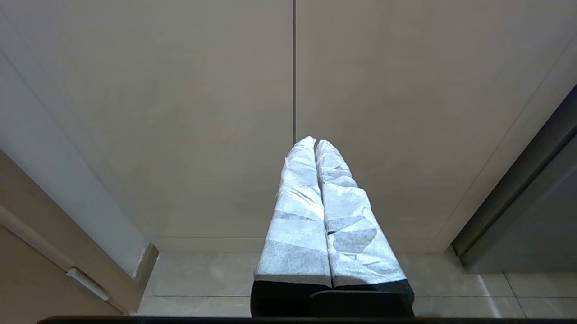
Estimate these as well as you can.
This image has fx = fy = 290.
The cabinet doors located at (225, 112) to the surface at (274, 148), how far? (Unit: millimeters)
Just about 133 millimeters.
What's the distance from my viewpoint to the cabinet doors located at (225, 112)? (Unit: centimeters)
About 56.5 centimeters.
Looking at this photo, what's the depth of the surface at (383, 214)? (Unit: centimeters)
About 82.3 centimeters.
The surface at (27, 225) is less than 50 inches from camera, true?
Yes.
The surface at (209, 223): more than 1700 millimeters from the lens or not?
No.
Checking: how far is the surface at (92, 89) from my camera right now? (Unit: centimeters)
52.8 centimeters or so.
